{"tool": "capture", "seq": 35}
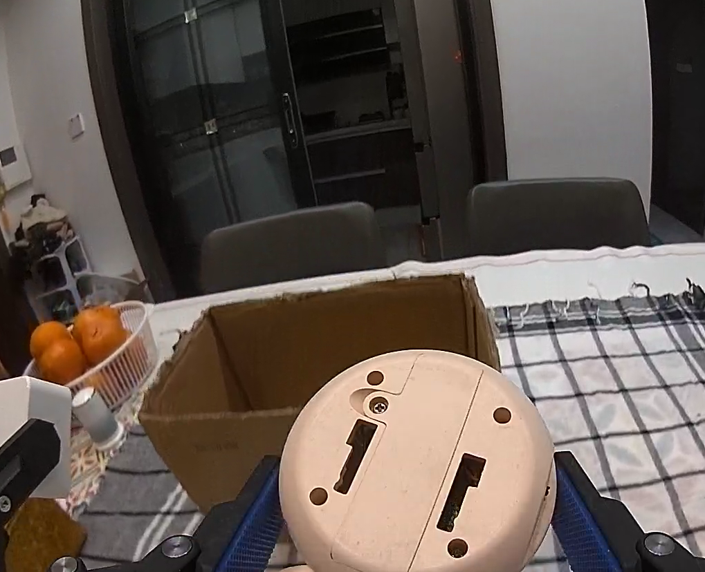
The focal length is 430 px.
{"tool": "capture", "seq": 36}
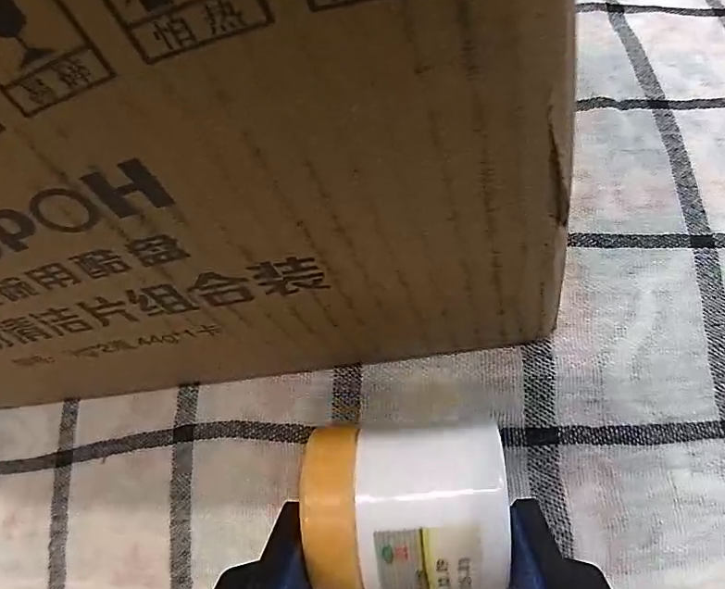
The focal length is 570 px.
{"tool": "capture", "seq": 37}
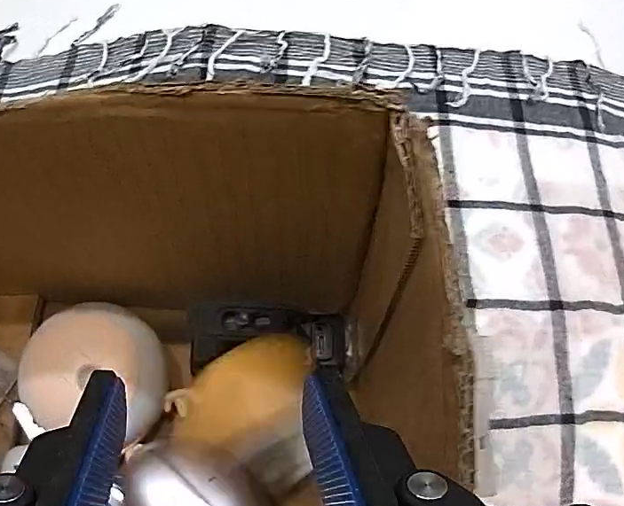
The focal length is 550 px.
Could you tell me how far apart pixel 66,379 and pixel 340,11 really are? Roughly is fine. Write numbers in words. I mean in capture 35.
Three hundred forty-three centimetres

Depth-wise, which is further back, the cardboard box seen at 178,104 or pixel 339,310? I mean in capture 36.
Pixel 339,310

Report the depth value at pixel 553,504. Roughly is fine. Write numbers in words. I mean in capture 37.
Twenty-two centimetres

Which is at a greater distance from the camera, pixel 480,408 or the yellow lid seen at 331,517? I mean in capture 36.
Pixel 480,408

